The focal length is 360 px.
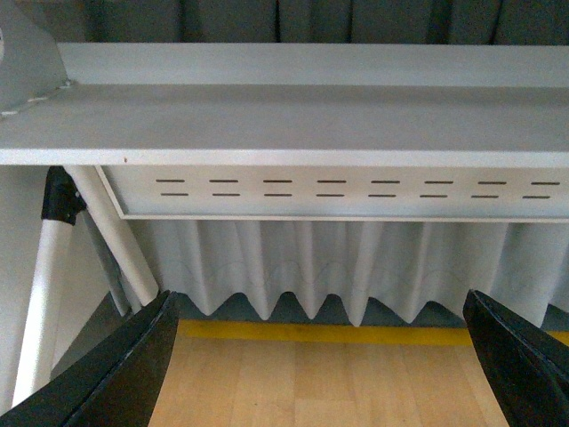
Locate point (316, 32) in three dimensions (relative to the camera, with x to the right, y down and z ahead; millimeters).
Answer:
(50, -283, 537)

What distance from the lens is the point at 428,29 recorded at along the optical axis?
21.22 inches

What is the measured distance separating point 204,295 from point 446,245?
0.528m

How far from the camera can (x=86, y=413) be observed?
62 millimetres

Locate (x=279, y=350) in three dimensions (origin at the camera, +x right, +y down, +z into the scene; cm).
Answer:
(-1.0, 28.0, 75.4)

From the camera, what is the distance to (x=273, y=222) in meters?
0.724

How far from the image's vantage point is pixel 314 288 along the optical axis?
0.775 metres

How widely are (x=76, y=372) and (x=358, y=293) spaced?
0.715 metres

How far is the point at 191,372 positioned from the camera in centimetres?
71.9

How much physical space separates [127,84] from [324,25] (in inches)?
11.96

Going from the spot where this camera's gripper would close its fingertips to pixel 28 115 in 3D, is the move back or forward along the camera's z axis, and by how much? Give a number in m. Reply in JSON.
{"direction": "forward", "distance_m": 0.310}

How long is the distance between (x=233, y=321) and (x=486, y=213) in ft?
1.842

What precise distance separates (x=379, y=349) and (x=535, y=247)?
1.260 feet

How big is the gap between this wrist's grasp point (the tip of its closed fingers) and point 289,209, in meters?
0.475

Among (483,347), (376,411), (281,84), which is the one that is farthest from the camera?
(376,411)

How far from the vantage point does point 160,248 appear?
0.750 m

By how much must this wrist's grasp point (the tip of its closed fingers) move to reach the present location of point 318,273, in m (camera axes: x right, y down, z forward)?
(0.067, 0.099, 0.680)

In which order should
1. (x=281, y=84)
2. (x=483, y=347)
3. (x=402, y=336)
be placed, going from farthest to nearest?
(x=402, y=336), (x=281, y=84), (x=483, y=347)

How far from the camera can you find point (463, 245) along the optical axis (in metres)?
0.725

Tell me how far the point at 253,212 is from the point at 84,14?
1.268ft

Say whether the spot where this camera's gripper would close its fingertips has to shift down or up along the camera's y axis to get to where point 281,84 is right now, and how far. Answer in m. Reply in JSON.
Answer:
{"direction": "up", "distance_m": 0.216}

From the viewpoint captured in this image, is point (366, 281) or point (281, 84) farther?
point (366, 281)

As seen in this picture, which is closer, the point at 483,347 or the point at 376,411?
the point at 483,347

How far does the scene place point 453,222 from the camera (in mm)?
701

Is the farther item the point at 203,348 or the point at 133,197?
the point at 203,348

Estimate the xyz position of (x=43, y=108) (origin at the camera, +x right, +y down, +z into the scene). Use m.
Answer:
(-0.295, -0.134, 0.429)

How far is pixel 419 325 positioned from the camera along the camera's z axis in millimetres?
828
